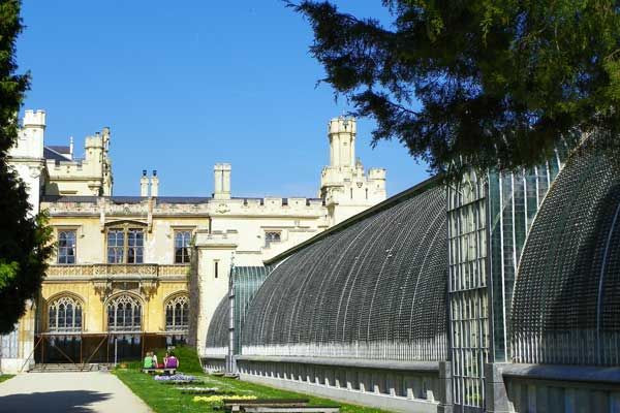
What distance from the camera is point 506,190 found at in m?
16.7

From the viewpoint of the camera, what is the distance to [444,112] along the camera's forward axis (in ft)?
34.3

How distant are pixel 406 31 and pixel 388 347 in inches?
545

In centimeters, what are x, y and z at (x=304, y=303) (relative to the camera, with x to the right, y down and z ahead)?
(-18, 305, 3362)

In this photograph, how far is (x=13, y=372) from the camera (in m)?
59.2

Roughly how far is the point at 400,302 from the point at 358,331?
3297mm

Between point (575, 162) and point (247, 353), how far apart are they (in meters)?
27.8

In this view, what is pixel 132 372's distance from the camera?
169 ft

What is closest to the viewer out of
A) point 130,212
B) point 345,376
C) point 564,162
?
point 564,162

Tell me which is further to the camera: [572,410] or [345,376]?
[345,376]

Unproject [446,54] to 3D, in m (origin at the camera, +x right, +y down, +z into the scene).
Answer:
(1.25, -1.39, 9.71)

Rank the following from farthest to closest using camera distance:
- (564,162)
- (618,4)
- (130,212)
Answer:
(130,212) → (564,162) → (618,4)

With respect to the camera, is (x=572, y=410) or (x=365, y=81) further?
(x=572, y=410)

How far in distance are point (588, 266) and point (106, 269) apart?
54747mm

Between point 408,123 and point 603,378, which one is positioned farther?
point 603,378

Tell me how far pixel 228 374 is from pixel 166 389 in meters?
11.3

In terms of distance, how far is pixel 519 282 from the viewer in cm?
1627

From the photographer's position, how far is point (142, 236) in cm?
6850

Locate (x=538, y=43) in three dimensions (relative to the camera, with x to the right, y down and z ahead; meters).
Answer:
(1.92, -1.36, 8.92)

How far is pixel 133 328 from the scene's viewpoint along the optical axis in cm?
6644

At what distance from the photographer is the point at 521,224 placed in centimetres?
1669

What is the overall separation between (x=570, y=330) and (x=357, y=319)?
12222 mm

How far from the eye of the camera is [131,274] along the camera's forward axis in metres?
66.6
